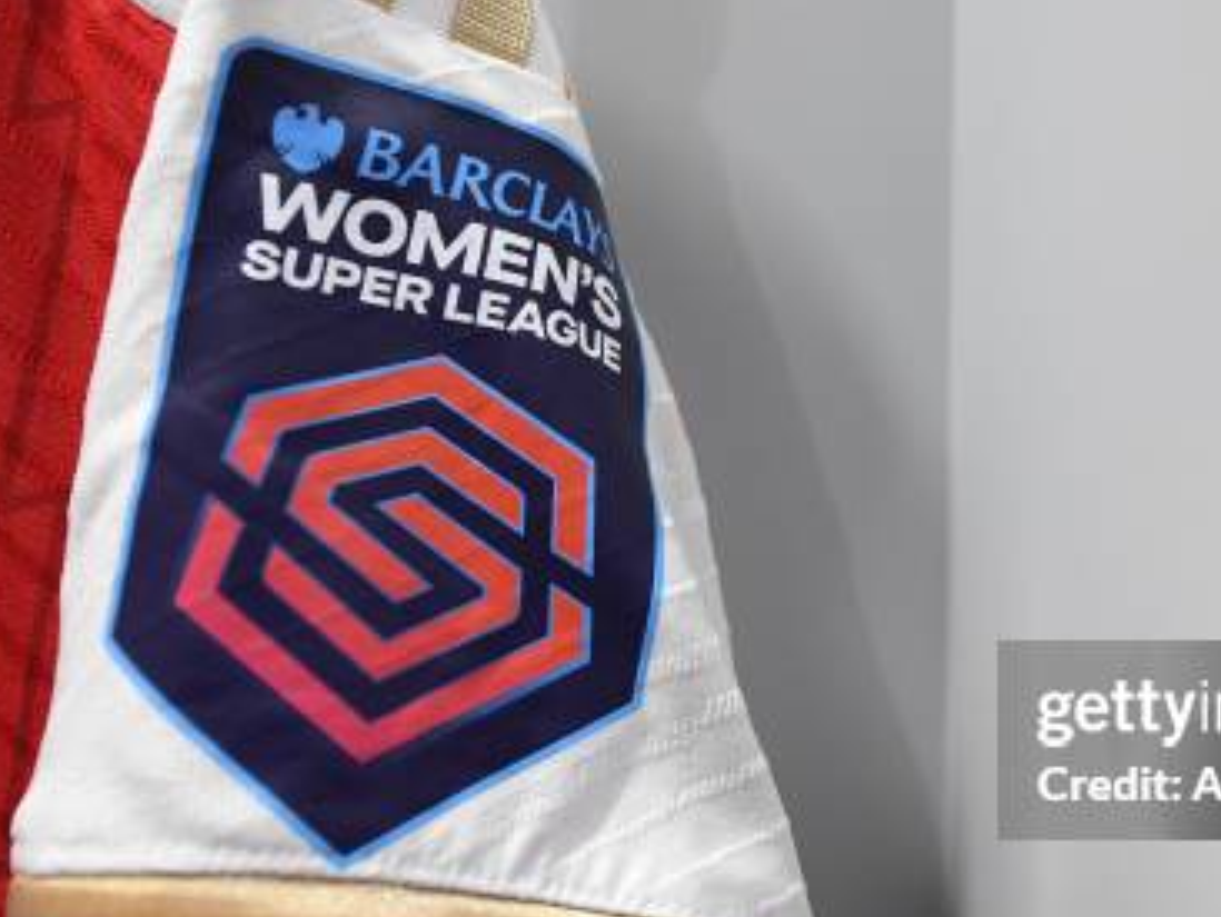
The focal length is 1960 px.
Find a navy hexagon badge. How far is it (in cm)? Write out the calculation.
Location: (391, 451)
Endpoints: (385, 78), (385, 838)
Apparent size = 838 - 78 = 760 px
Real size ≈ 10.1 cm
Distance from the camera = focal length × real size / apparent size = 1960 × 10.1 / 760 = 26.0 cm
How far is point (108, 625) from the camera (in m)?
0.245
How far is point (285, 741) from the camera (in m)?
0.244
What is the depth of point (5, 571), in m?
0.280
